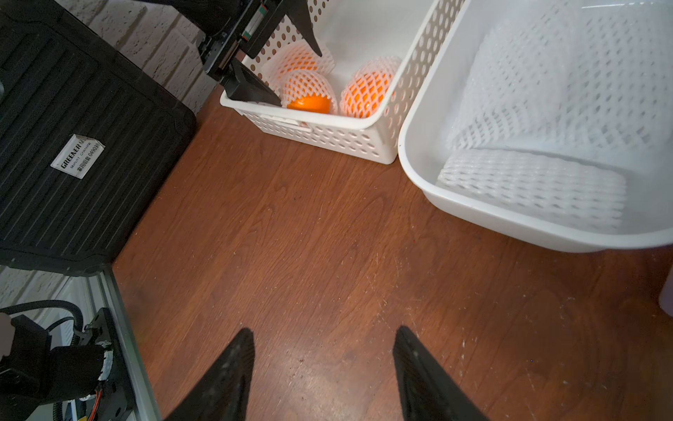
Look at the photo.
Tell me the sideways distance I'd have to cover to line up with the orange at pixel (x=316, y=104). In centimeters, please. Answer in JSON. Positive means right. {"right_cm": -1.2}
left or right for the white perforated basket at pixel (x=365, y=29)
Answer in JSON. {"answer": "right"}
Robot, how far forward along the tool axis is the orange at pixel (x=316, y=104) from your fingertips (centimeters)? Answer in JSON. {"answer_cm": 23.8}
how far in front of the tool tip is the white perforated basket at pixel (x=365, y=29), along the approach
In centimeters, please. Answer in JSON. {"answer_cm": 36.3}
